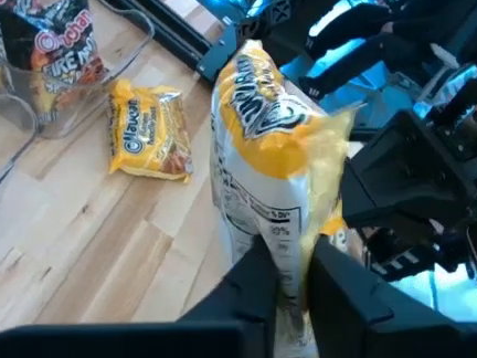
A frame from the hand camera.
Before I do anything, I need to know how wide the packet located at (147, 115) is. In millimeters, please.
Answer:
94 millimeters
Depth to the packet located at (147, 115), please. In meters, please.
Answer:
0.451 meters
